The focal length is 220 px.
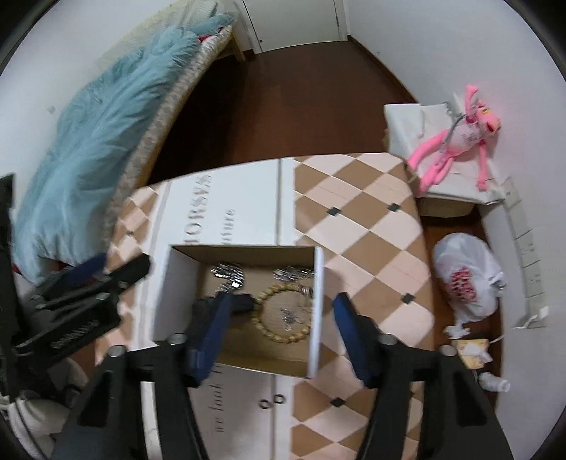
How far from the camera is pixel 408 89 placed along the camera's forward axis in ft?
2.763

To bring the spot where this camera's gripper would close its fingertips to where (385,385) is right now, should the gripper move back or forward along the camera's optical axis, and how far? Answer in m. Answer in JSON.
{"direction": "back", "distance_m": 0.083}

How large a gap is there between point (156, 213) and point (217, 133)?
0.965 metres

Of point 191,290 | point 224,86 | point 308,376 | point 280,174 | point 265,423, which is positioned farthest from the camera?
point 224,86

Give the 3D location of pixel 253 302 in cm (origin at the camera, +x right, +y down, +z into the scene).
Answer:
(-3.4, 7.5, 25.8)

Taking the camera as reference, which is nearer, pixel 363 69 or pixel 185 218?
pixel 185 218

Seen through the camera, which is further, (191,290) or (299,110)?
(299,110)

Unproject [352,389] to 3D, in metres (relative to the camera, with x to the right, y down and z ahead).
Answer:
(0.081, 0.169, 0.197)

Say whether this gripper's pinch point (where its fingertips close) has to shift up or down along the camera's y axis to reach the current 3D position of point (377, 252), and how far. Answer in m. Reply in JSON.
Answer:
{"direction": "up", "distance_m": 0.022}

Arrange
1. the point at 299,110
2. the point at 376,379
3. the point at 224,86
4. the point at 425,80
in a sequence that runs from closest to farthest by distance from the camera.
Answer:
the point at 376,379
the point at 425,80
the point at 299,110
the point at 224,86

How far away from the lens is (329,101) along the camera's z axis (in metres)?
1.034

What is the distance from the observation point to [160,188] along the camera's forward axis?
388 mm

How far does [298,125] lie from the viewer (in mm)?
1004

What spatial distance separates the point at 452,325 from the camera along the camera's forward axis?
0.510 m

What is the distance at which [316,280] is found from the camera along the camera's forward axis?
0.184 m

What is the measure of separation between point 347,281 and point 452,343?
0.581 meters

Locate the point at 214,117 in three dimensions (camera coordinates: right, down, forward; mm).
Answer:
(-432, -798, 1207)

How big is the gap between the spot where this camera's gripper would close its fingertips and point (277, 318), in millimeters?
131

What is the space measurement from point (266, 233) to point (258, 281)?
0.217ft

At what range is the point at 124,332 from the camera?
28.6 centimetres

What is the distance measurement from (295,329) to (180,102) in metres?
0.900

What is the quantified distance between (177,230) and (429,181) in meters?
0.634

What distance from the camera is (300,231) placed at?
283 mm

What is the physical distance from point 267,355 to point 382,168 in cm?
30.2

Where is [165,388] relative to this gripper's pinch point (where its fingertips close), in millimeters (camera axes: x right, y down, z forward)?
(-35, 7, -83)

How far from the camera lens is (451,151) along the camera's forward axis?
1.641ft

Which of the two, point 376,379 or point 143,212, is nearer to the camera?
point 376,379
